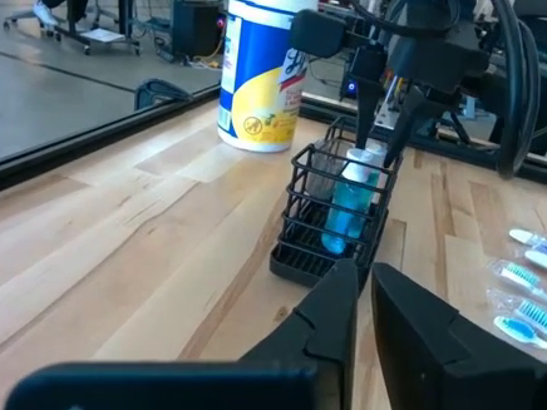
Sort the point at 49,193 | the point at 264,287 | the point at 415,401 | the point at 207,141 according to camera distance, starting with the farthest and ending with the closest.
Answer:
the point at 207,141 → the point at 49,193 → the point at 264,287 → the point at 415,401

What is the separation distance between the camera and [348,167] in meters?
0.339

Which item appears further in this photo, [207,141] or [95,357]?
[207,141]

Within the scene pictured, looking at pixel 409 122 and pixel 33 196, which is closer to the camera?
pixel 409 122

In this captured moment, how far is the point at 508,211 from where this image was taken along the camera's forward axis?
1.693ft

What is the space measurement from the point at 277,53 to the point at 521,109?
0.310 metres

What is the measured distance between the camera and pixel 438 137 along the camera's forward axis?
27.47 inches

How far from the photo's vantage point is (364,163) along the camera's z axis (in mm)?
323

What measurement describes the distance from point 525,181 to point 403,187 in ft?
0.851

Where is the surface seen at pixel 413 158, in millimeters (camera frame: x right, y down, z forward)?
(228, -75, 637)

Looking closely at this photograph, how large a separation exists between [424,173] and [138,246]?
0.420m

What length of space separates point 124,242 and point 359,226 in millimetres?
199

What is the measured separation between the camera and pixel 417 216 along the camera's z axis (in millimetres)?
469

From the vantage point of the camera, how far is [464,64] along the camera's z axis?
9.24 inches

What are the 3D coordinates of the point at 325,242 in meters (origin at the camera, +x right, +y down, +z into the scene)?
(0.047, 0.033, 0.356)

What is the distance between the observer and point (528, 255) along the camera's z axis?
420 mm

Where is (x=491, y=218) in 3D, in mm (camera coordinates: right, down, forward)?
(280, 18, 490)

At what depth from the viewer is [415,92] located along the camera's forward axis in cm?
30.6

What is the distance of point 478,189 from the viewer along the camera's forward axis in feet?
1.858

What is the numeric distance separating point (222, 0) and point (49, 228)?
3.686 m

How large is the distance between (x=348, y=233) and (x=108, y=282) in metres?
0.190

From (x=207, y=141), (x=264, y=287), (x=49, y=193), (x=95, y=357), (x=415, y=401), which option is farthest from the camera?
(x=207, y=141)

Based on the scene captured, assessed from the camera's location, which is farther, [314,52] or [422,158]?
[422,158]
